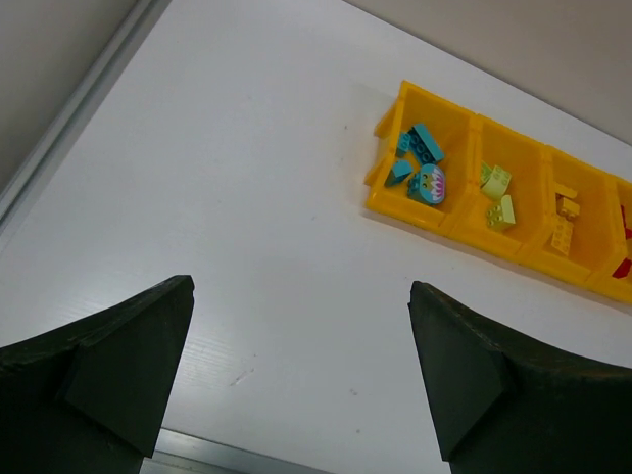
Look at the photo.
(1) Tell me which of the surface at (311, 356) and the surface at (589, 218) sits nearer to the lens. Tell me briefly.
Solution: It looks like the surface at (311, 356) is nearer.
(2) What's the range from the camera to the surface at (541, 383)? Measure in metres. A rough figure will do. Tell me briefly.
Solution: 0.06 meters from the camera.
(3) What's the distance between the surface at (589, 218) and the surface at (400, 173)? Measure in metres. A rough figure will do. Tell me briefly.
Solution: I get 0.31 meters.
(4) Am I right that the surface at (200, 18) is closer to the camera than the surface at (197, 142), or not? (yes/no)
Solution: No
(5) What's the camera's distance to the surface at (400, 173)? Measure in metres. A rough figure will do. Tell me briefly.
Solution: I'd estimate 0.54 meters.
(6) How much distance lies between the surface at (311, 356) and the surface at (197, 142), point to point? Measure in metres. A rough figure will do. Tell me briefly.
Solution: Straight line: 0.29 meters.
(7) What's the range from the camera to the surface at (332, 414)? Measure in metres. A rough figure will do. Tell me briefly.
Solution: It's 0.43 meters away.
